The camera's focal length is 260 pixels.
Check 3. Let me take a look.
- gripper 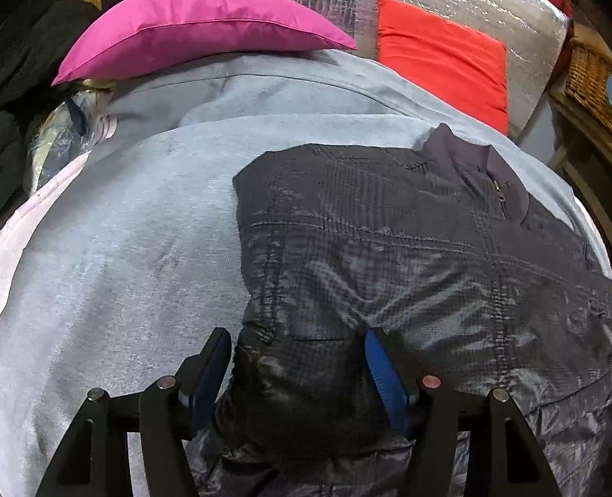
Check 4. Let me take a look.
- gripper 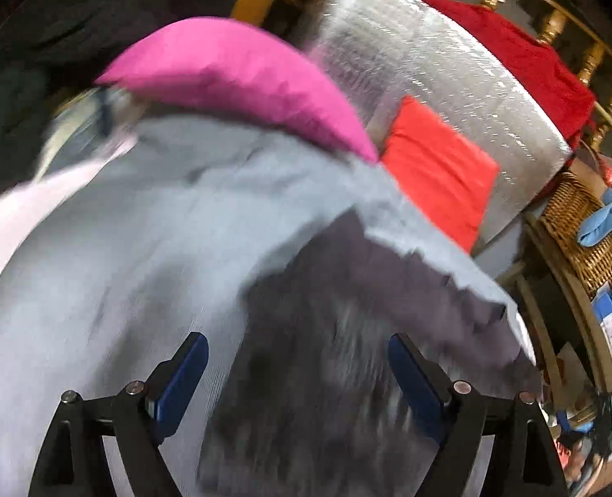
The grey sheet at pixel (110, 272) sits 0.186 m from the camera.
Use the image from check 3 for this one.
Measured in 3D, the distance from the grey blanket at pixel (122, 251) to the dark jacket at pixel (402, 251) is 0.199 m.
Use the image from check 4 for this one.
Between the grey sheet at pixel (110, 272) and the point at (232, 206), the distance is 0.171 m.
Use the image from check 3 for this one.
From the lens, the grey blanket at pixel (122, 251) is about 0.160 m away.
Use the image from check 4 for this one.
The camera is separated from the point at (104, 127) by 0.270 m.
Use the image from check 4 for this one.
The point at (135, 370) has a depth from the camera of 0.144 m.
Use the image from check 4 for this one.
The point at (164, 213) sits 0.262 m from the camera.
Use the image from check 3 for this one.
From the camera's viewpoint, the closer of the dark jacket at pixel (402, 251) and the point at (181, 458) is the point at (181, 458).
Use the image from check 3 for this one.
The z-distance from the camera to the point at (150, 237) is 0.170 m.
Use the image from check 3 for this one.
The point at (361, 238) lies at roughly 0.146 m from the camera.
